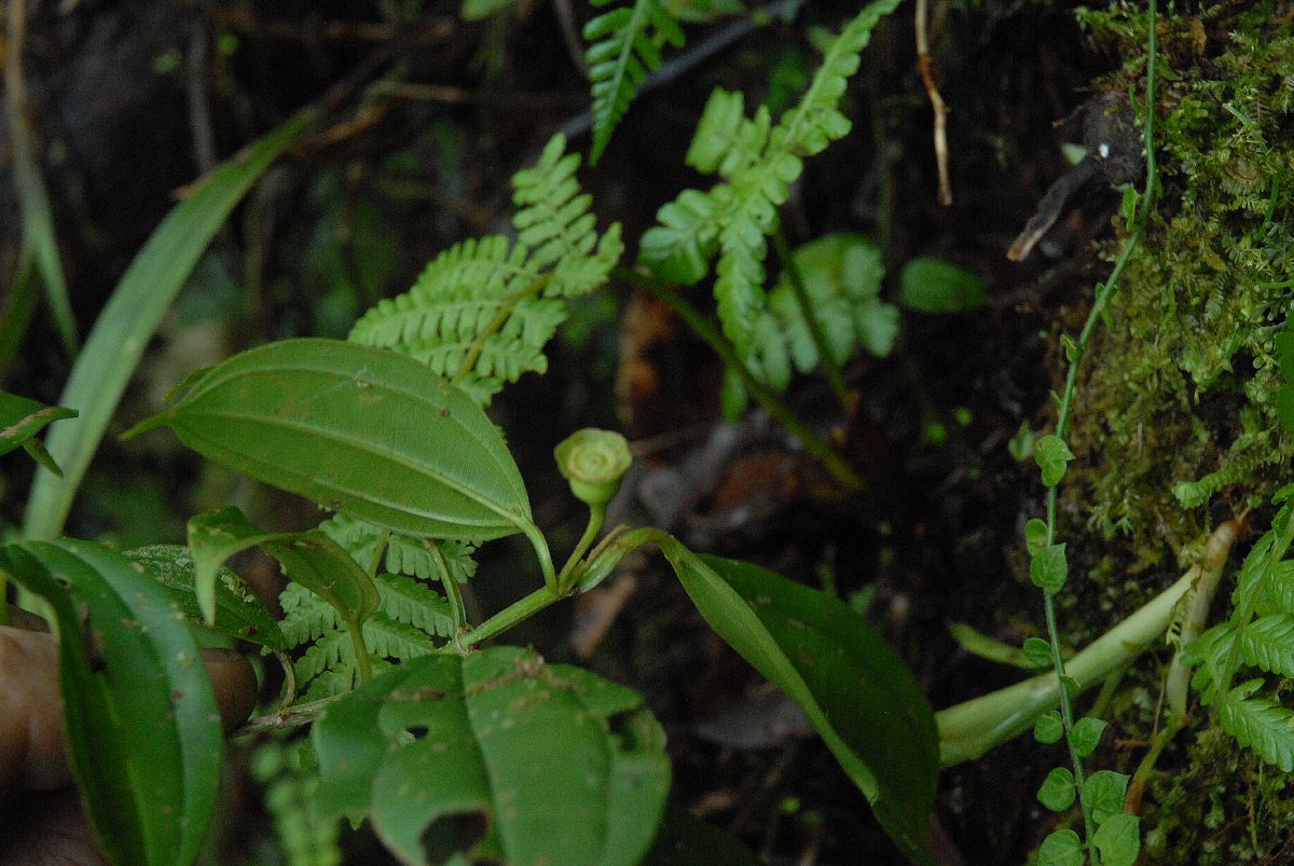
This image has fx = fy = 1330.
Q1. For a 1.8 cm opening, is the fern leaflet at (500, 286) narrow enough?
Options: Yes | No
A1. No

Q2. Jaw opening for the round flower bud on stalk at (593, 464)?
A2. 1.5 cm

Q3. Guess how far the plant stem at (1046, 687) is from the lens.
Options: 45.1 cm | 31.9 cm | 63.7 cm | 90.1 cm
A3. 31.9 cm

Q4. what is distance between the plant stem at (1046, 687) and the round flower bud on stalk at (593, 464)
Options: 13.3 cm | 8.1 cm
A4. 13.3 cm

